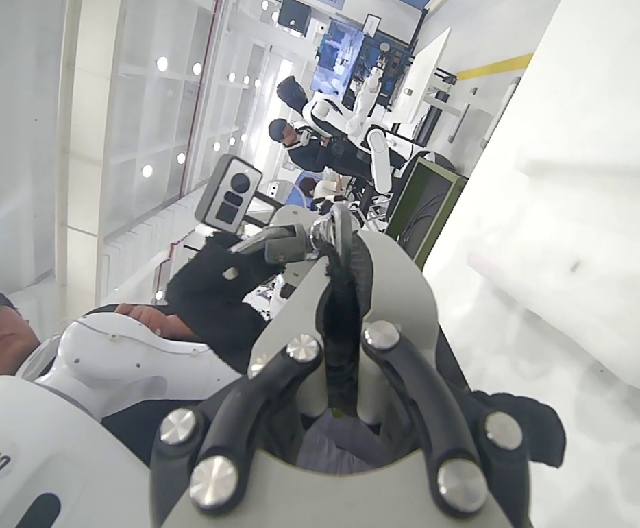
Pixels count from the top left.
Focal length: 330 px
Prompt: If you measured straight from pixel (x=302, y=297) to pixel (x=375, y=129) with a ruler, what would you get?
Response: approximately 243.2 centimetres

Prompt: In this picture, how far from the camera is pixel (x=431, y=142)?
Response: approximately 313.6 centimetres

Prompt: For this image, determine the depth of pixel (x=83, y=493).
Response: approximately 28.0 centimetres

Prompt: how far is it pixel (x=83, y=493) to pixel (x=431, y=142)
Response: approximately 342.7 centimetres

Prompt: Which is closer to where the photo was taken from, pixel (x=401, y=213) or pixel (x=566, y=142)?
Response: pixel (x=566, y=142)

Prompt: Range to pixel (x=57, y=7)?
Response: approximately 287.6 centimetres

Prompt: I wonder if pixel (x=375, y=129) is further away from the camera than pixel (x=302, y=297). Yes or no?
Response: yes

